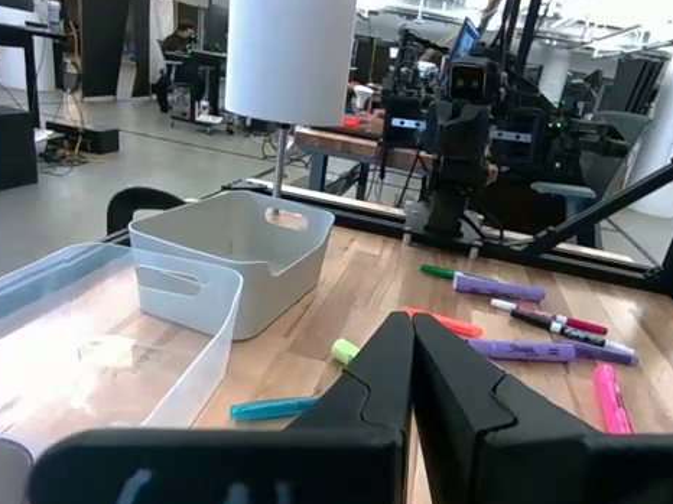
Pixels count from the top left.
From the camera's viewpoint, should the pink marker at [610, 397] be moved left or right to close the sideways gap to the blue marker at [260, 410]? -> left
The blue marker at [260, 410] is not as close as the pink marker at [610, 397] to which side edge of the photo, right or left? -> right
Which direction in the camera image, left or right, would you advise sending the gripper so it ends up nearer the yellow marker at [340, 348]? -> left
Would a rightward sideways sweep of the gripper, in the camera's view, be the direction that could clip the yellow marker at [340, 348]? -> no
